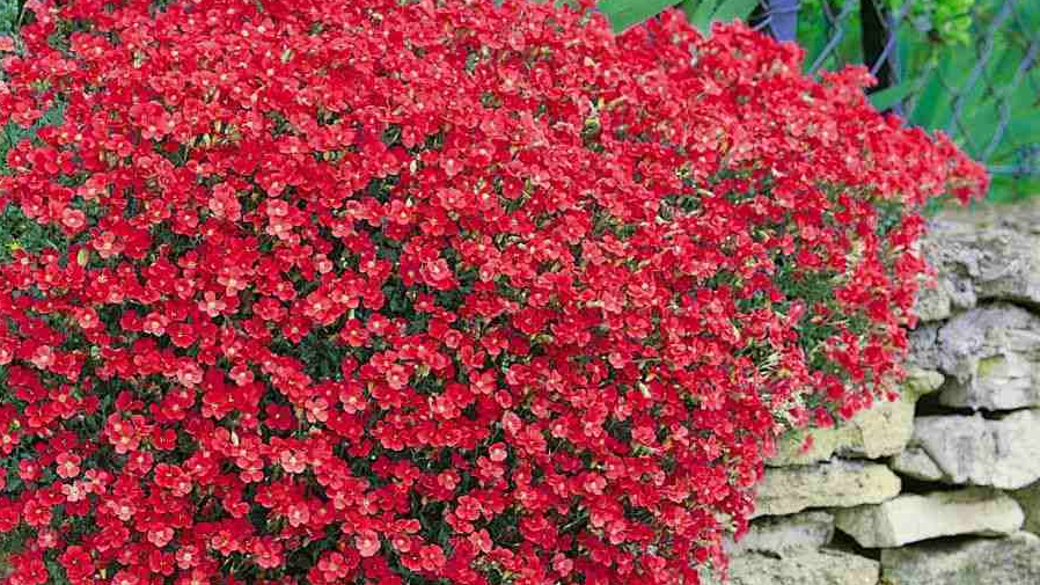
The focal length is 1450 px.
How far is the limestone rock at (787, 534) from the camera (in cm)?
274.0
